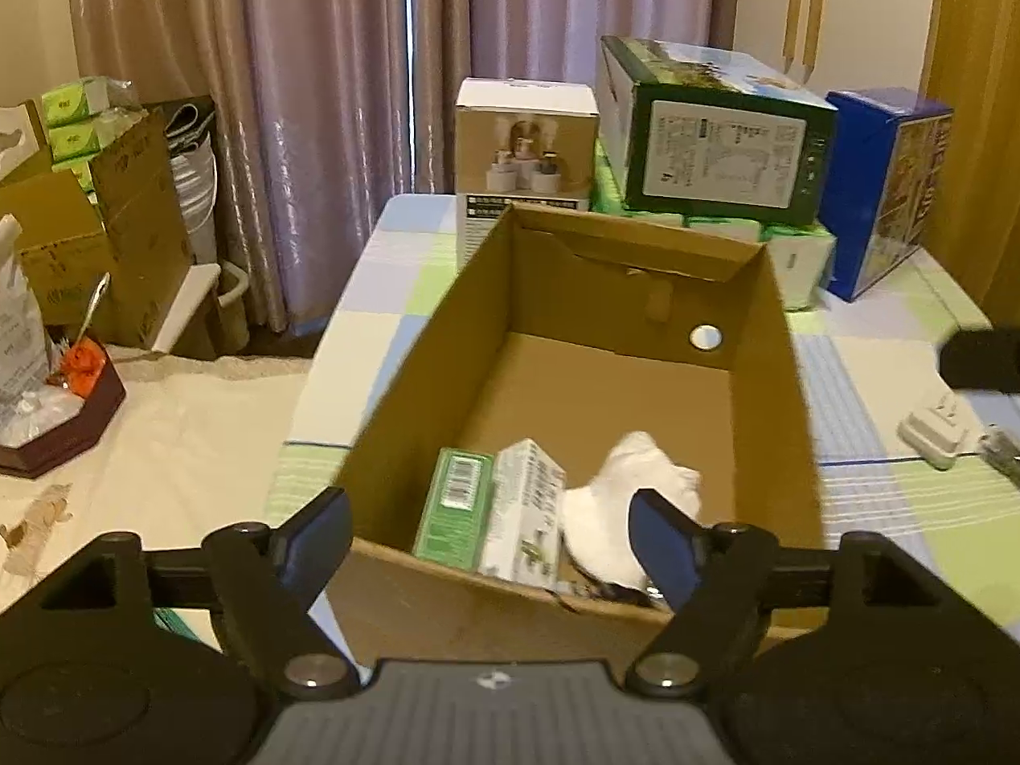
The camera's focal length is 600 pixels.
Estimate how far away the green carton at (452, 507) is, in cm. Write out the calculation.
Actual size: about 3.5 cm
Edges: (425, 501), (488, 516)
Size in pixels = sqrt((488 - 425)^2 + (516 - 501)^2) = 65 px
Depth = focal length * actual size / size in pixels = 600 * 3.5 / 65 = 32.3 cm
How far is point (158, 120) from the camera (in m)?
1.095
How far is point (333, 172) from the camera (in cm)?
159.0
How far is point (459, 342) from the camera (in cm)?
40.0
